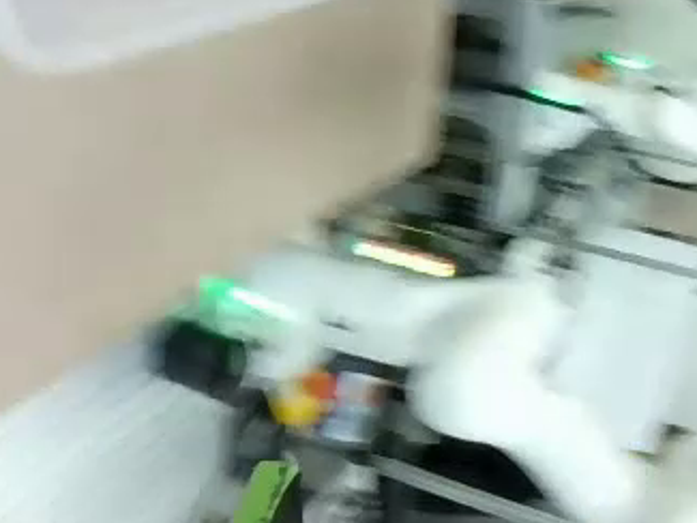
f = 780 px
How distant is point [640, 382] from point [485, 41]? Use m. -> 1.04
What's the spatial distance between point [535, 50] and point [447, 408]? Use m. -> 1.35
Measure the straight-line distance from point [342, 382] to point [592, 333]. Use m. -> 1.16
